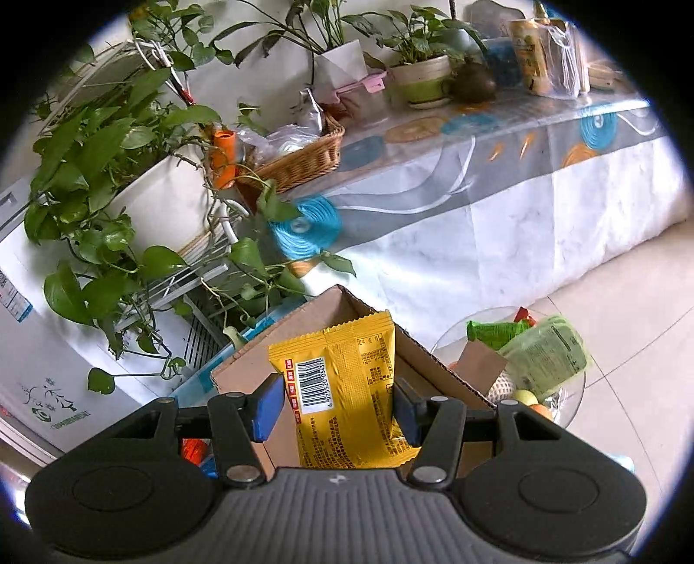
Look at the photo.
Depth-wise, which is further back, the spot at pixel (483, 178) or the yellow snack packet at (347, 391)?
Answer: spot at pixel (483, 178)
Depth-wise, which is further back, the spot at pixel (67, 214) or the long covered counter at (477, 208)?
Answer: long covered counter at (477, 208)
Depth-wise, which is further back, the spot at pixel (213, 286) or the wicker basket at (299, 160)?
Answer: wicker basket at (299, 160)
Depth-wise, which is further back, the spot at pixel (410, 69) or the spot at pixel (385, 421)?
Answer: spot at pixel (410, 69)
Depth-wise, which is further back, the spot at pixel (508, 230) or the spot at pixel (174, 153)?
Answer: spot at pixel (508, 230)
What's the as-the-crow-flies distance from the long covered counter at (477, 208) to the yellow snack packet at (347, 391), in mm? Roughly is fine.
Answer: 463
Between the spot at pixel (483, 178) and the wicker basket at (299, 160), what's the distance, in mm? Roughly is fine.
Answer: 291
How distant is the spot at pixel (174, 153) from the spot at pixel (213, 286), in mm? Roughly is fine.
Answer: 191
